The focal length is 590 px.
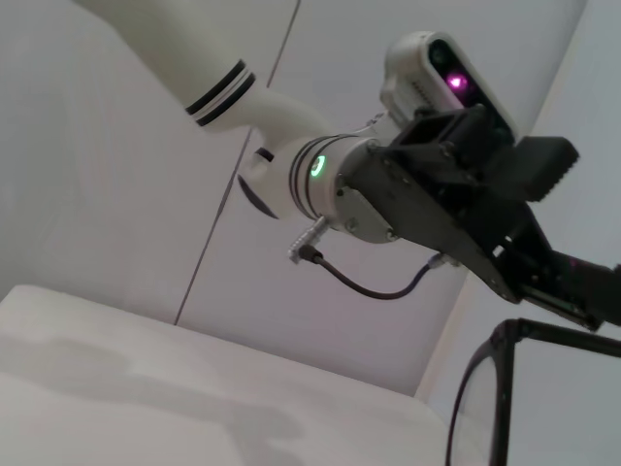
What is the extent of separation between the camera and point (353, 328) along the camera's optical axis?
31.96 inches

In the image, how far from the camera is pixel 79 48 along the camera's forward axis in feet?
2.15

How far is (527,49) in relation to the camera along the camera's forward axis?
79.1cm

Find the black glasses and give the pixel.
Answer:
(497, 387)

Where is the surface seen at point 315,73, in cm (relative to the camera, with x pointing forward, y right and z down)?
(72.7, -0.2, -19.9)

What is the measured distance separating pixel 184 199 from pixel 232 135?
9.8cm

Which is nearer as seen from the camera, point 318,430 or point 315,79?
point 318,430

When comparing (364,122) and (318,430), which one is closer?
(318,430)

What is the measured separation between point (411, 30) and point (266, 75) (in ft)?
0.64

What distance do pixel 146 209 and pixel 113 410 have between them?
29.3cm

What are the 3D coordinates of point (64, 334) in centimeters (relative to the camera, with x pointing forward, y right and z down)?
(59.5, -25.4, 10.0)

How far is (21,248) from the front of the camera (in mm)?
683

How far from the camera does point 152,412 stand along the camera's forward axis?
495mm

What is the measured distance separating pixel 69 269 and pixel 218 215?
0.19 meters

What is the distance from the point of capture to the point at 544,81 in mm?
808

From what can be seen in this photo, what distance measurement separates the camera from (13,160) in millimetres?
662

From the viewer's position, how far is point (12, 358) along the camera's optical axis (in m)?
0.52
